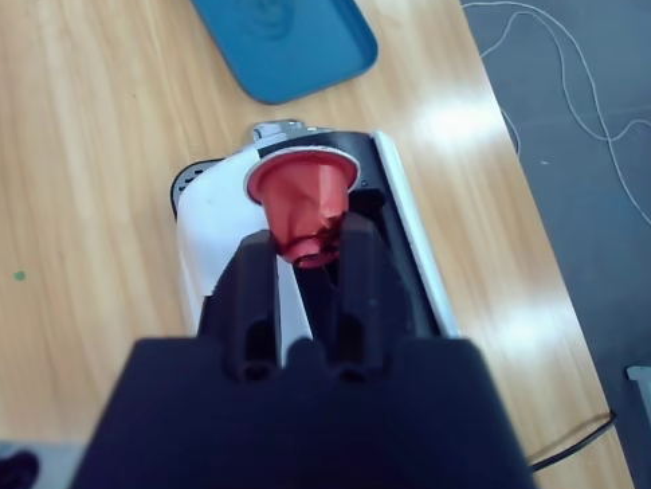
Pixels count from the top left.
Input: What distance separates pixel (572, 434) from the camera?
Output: 0.43 m.
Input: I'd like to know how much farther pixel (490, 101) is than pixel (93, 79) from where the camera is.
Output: 0.16 m.
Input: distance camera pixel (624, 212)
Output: 1.76 m.
